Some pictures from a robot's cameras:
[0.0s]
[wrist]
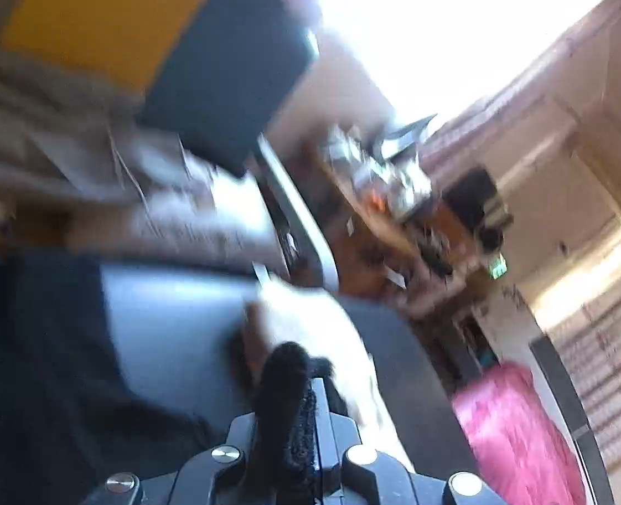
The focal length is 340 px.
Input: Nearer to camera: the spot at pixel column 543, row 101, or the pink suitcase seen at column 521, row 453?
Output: Closer: the pink suitcase seen at column 521, row 453
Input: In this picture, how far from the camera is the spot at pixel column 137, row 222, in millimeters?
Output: Approximately 559 millimetres.
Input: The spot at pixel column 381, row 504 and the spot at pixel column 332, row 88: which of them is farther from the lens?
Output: The more distant is the spot at pixel column 332, row 88.
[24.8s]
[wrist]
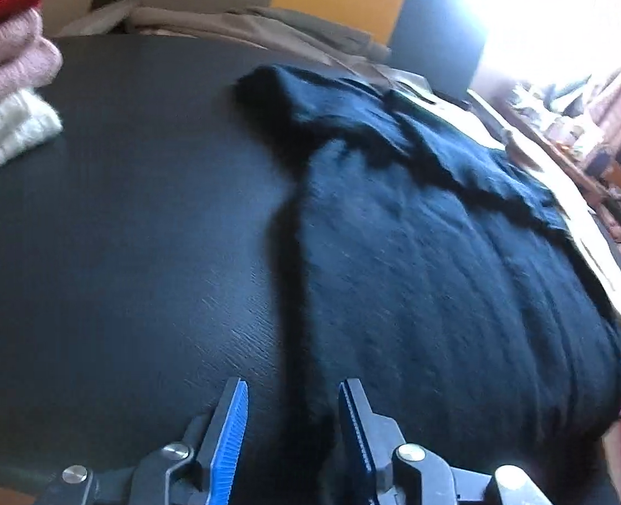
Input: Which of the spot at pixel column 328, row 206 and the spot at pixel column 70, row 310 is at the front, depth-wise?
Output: The spot at pixel column 70, row 310, it seems.
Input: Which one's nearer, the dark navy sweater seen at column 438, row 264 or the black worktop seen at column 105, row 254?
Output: The black worktop is nearer.
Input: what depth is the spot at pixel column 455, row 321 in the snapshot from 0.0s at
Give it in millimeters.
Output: That's 2731 millimetres.
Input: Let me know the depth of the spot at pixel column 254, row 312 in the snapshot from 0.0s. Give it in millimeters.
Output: 374 millimetres or so.
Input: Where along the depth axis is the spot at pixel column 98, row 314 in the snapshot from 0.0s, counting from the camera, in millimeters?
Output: I'd say 269 millimetres.
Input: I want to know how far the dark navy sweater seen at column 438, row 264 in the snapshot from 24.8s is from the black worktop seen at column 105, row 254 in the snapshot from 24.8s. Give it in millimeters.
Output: About 197 millimetres.
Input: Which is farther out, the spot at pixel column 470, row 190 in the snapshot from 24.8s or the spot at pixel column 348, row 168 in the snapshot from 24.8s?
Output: The spot at pixel column 470, row 190 in the snapshot from 24.8s is deeper.
